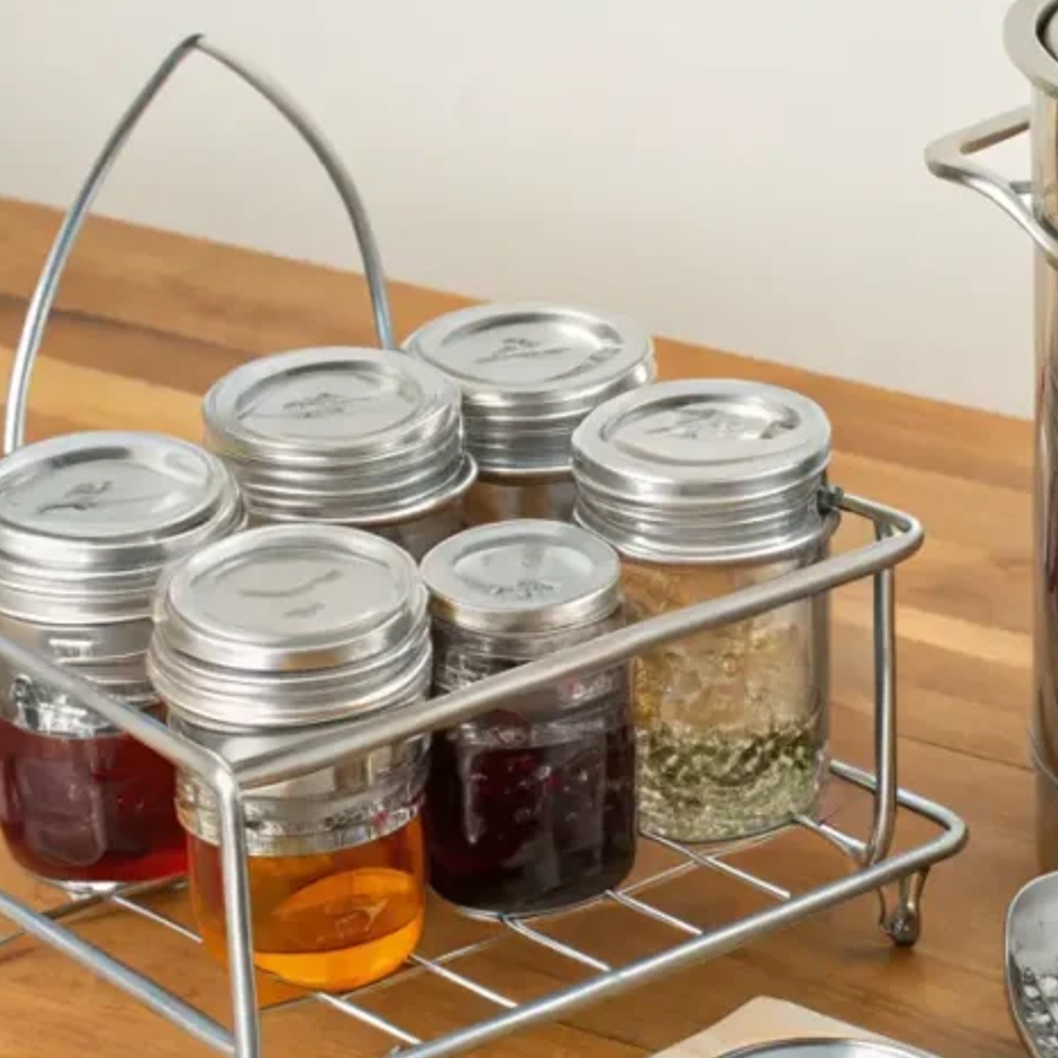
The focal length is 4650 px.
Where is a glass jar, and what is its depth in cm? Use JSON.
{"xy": [704, 544], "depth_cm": 130.3}
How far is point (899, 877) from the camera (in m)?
1.360
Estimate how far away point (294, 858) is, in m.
1.241
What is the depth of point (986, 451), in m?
1.762
